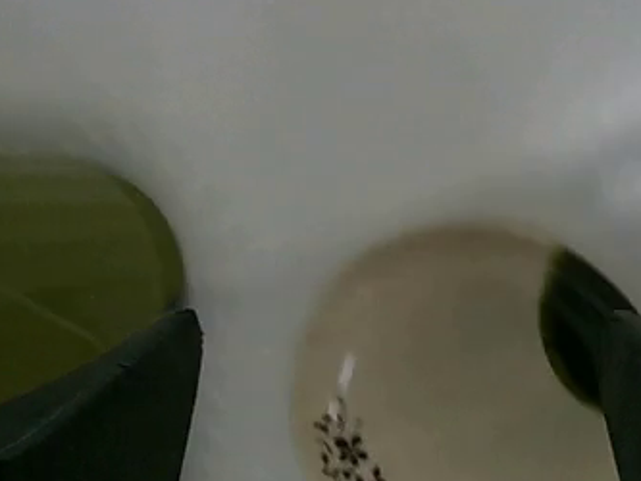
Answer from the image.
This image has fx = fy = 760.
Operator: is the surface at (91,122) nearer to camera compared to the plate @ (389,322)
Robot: No
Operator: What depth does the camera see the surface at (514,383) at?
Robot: 28.3 cm or so.
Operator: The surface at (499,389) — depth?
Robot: It's 28.6 cm away.
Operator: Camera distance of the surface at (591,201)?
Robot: The surface at (591,201) sits about 26.5 cm away.
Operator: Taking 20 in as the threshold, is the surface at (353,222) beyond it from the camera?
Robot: No
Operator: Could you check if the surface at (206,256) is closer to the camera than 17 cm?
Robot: No
